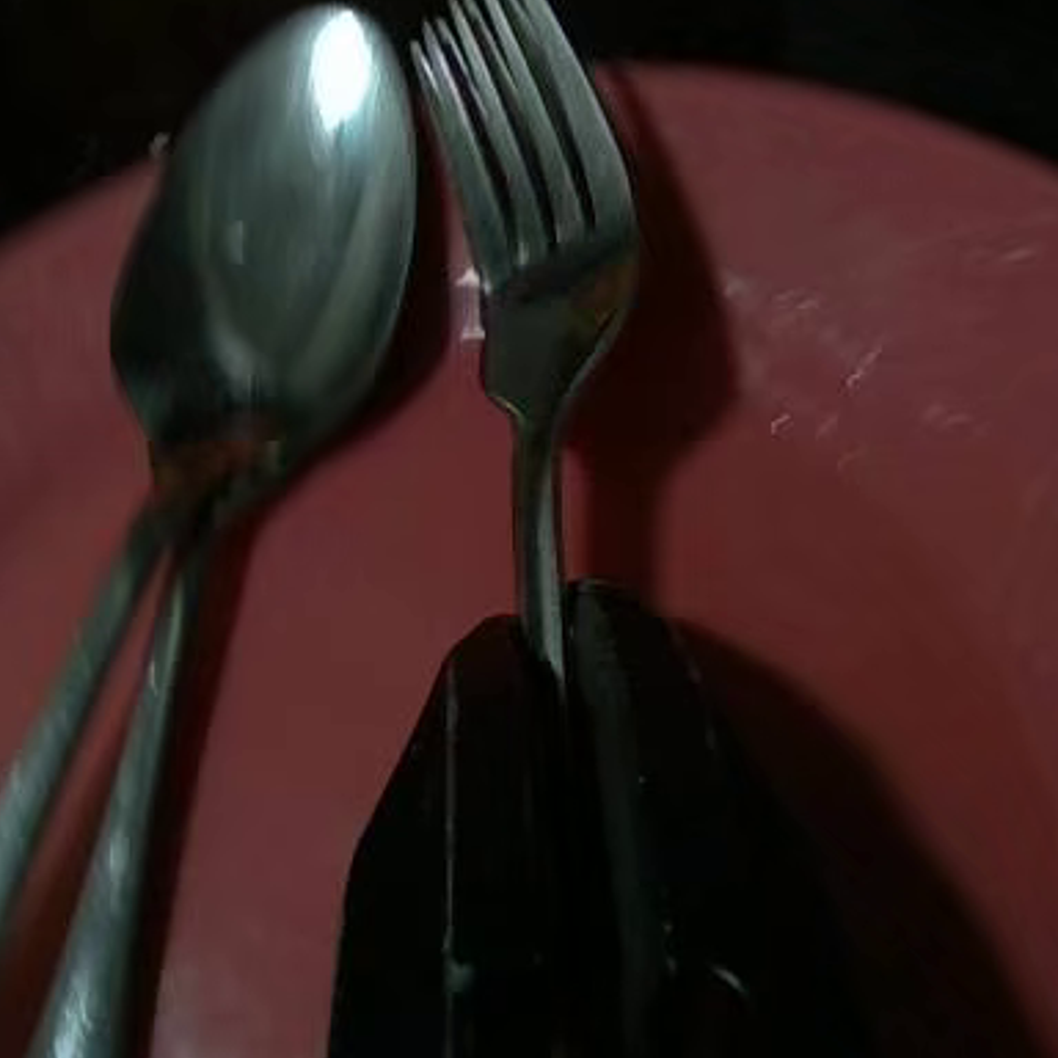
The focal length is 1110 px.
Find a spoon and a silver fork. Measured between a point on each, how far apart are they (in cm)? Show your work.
Spoon: at (257, 298), depth ≈ 14.0 cm
Silver fork: at (538, 174), depth ≈ 13.1 cm
Gap in the image plane ≈ 3.7 cm
Depth gap = 14.0 - 13.1 = 0.9 cm
Distance = √(gap in the image plane² + depth gap²) = √(3.7² + 0.9²) = 3.8 cm
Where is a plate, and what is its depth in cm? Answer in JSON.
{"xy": [954, 455], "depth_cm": 12.0}
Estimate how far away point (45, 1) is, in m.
0.266
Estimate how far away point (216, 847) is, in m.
0.115
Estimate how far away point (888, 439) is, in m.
0.124
